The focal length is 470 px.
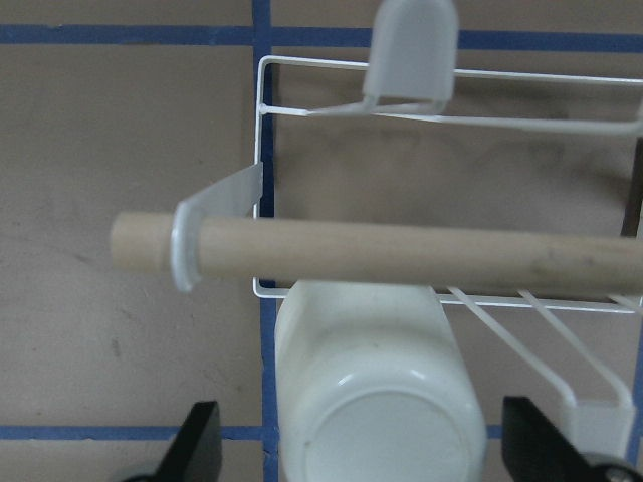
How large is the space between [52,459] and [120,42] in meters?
0.261

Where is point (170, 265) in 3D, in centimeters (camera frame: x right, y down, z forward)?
(-3.2, 0.5, 9.7)

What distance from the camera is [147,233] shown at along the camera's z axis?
0.316 feet

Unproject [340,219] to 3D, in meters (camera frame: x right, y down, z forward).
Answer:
(0.010, -0.013, 0.272)

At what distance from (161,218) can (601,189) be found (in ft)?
0.862

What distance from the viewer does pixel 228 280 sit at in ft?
0.914

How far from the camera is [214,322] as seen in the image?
28.4 cm

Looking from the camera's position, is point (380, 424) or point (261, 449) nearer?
point (380, 424)

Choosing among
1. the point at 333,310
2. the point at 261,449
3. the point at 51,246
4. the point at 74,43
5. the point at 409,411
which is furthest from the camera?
the point at 261,449

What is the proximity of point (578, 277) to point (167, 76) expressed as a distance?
0.231m

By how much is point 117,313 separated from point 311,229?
0.225 meters

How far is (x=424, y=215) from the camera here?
0.273 meters

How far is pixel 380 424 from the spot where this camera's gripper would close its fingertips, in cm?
4.0

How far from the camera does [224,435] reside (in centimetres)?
29.9

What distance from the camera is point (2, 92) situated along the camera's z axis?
0.838 feet

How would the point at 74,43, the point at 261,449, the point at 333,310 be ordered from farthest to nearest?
the point at 261,449
the point at 74,43
the point at 333,310

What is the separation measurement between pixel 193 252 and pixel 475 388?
252 mm

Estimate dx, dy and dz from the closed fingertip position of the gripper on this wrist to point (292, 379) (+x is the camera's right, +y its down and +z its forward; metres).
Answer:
(-0.021, -0.018, -0.024)

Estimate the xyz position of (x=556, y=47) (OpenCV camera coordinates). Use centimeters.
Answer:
(12.8, -10.6, 25.5)

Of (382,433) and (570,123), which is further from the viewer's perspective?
(570,123)

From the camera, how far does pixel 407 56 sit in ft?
0.348

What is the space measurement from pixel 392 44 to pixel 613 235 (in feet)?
0.774

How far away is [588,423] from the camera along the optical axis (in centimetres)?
12.8

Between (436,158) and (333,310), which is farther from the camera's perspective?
(436,158)

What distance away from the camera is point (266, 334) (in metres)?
0.286

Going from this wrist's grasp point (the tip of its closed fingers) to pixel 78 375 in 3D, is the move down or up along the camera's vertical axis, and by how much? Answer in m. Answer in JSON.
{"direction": "down", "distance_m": 0.025}

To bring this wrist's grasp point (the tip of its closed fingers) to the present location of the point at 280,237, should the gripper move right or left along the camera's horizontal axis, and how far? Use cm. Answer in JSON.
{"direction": "left", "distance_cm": 2.1}
